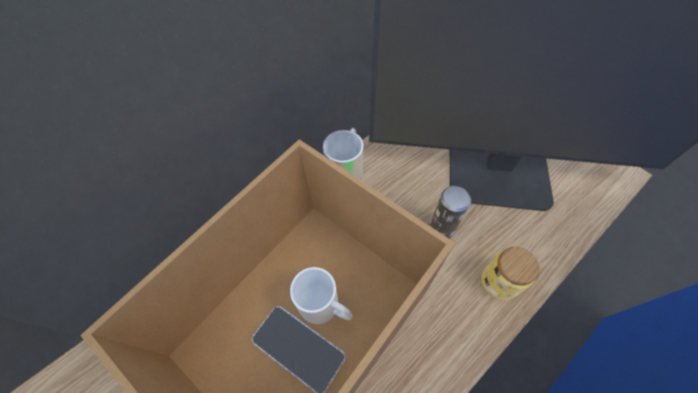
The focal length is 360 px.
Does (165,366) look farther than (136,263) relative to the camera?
No

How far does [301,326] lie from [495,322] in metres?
0.356

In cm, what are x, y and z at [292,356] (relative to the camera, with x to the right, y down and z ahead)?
(-9.8, 27.9, 62.5)

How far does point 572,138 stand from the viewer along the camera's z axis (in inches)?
26.91

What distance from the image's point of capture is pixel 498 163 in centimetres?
79.3

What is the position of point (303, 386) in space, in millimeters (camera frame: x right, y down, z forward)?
(-77, 322, 609)

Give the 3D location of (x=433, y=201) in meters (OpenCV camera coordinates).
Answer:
(0.186, 0.011, 0.789)

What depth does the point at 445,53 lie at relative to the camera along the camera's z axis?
0.563m

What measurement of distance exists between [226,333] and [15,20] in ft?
1.870

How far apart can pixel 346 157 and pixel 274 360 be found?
450 millimetres

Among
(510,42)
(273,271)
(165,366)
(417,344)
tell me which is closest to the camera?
(510,42)

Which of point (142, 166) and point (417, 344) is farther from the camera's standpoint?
point (142, 166)

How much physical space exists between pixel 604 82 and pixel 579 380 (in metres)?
0.855

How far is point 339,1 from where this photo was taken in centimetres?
87.1

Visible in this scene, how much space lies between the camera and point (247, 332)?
0.655 m

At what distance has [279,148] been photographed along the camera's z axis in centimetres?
108.5

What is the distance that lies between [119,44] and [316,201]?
1.435 feet

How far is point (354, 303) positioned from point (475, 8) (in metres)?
0.523

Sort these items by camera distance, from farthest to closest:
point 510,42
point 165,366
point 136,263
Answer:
point 136,263, point 165,366, point 510,42

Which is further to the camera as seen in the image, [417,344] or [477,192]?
[477,192]

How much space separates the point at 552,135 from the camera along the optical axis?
684 millimetres

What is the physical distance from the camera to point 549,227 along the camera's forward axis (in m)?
0.752

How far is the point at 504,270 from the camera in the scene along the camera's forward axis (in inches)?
23.79
